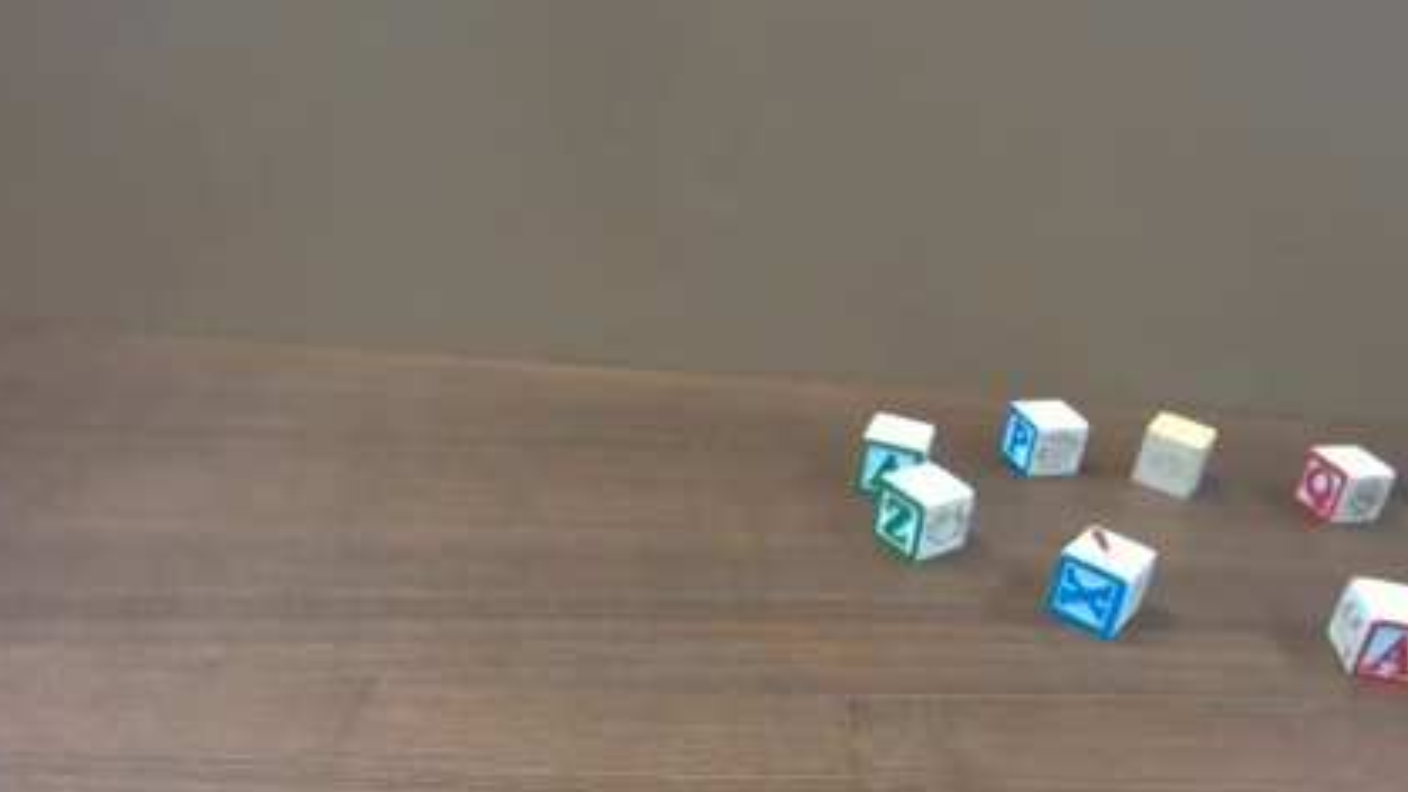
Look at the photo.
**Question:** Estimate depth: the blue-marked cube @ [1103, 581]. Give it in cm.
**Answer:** Roughly 43.2cm from the viewpoint.

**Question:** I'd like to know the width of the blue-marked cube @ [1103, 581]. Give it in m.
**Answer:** About 0.035m, judging by the image.

